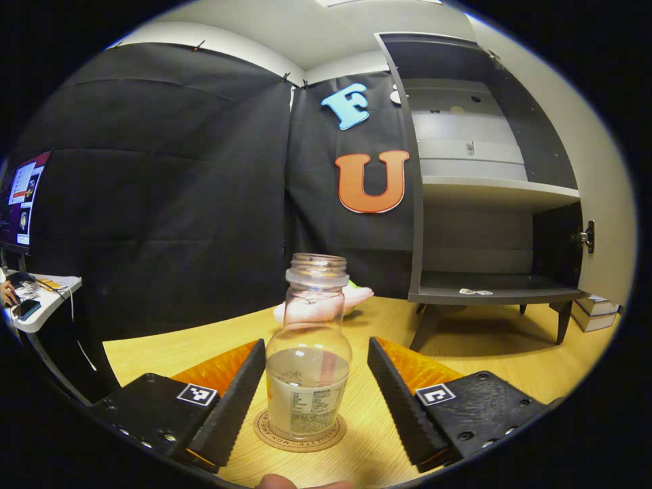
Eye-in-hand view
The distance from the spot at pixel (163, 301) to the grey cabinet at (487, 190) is 975 mm.
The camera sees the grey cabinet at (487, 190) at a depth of 278 mm.
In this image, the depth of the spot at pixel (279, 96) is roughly 935 mm.
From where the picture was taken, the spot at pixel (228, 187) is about 788 mm away.
